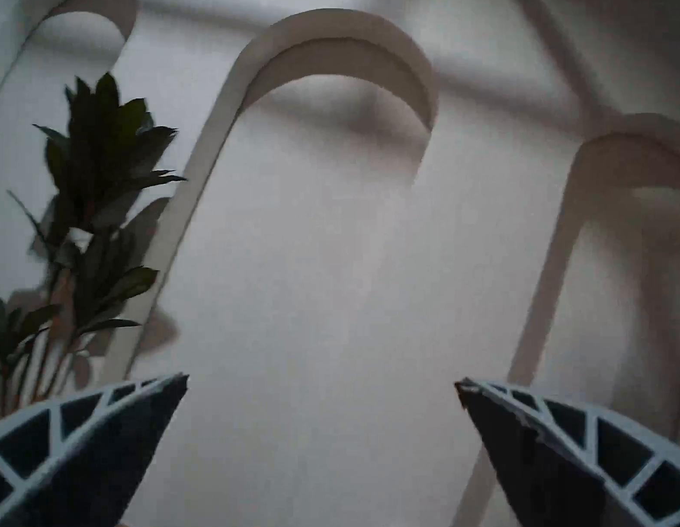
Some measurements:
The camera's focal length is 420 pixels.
Prompt: Can you tell if the point at (59, 96) is more than 3 meters away from the camera? (Y/N)
Response: N

Prompt: Camera distance of the point at (441, 286)? Reply in plain English.
Response: Approximately 1.39 meters.

Prompt: What's the range from the camera to the point at (72, 360)? Reply in plain English.
Response: Somewhere near 1.41 meters.

Prompt: What's the camera's distance to the point at (213, 430)? Reply in plain English.
Response: 1.53 meters or so.

Prompt: does the point at (422, 348) sit closer to the lens than the point at (202, 20) does
(Y/N)
Response: Y

Prompt: What is the true 3D distance from the point at (202, 20) to the point at (59, 96)? Reply in plain English.
Response: Roughly 0.80 meters.

Prompt: Compute the depth of the point at (4, 407) in camera coordinates. Reply in plain English.
Response: I'd say 1.24 meters.

Prompt: Using depth, how far is the point at (4, 407) from the point at (213, 430)? Reply in plain English.
Response: Close to 0.73 meters.

